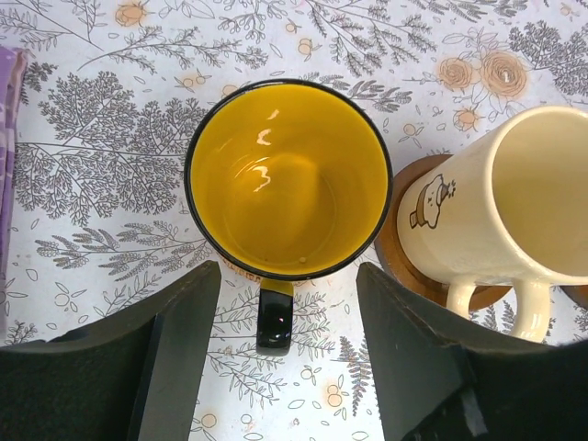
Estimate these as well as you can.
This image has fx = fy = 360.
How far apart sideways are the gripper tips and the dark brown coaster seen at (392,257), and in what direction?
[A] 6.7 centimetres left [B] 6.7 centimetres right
B
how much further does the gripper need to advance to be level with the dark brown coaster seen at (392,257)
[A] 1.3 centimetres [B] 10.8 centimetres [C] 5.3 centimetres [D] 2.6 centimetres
C
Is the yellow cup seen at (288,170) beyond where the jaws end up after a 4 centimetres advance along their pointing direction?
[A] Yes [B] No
A
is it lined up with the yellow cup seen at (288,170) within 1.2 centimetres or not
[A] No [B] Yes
A
